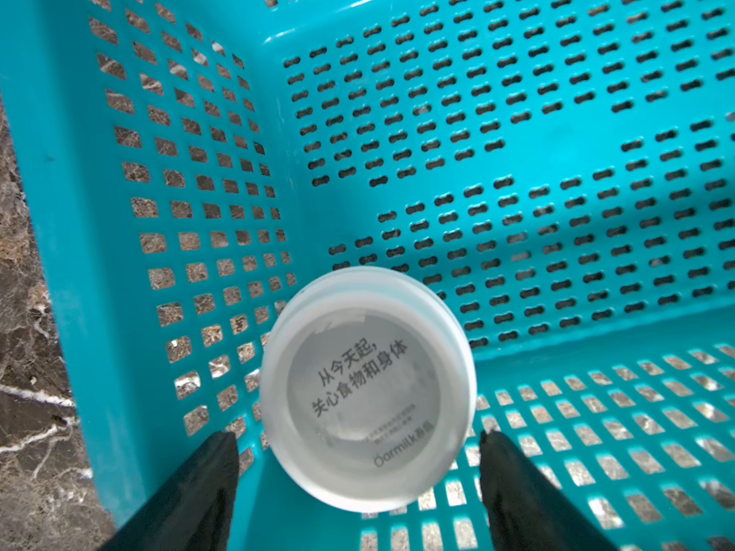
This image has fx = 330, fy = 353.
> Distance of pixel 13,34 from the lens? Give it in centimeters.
7.8 cm
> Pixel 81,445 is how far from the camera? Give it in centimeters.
20.5 cm
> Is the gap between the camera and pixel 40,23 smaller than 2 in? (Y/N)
N
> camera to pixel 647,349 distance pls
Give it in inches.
6.1 in
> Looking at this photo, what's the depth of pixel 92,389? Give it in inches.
3.3 in
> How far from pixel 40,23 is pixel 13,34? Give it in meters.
0.008 m
